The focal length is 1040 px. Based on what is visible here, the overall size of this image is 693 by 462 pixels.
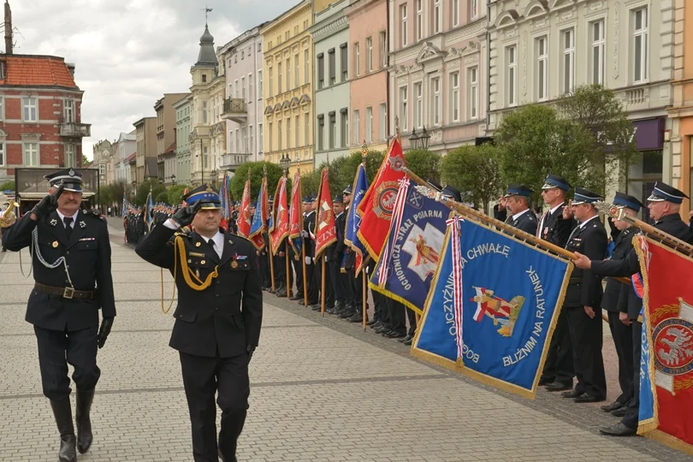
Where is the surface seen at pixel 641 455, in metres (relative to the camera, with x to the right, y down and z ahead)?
(2.20, 1.68, 7.69)

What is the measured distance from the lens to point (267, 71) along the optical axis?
67573 mm

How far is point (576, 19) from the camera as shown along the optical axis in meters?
28.3

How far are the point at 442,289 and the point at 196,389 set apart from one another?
2680mm

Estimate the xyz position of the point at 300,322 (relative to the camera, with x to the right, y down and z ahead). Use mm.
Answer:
(-727, 1448, 16524)

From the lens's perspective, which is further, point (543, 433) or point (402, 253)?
point (402, 253)

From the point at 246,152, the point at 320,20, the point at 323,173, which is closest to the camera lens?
the point at 323,173

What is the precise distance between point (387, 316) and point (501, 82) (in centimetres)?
1903

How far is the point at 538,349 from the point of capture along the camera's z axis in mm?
7973

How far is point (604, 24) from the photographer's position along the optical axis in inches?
1064

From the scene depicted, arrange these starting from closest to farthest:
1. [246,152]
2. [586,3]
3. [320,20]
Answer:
1. [586,3]
2. [320,20]
3. [246,152]

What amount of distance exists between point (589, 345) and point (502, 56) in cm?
2414

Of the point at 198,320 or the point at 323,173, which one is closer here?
the point at 198,320

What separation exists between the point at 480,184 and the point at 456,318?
17.6m

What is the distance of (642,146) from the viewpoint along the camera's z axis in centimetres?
2522

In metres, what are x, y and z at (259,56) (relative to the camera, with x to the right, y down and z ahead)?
(-5.77, -11.63, 69.62)

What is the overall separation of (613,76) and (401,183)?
54.6ft

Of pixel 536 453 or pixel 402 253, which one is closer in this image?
pixel 536 453

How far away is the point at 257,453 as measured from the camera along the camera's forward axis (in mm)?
7747

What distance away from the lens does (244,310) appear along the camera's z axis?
22.1 ft

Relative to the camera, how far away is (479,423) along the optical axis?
8.75 meters

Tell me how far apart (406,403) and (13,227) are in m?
3.92

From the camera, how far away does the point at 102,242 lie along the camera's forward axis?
25.6ft
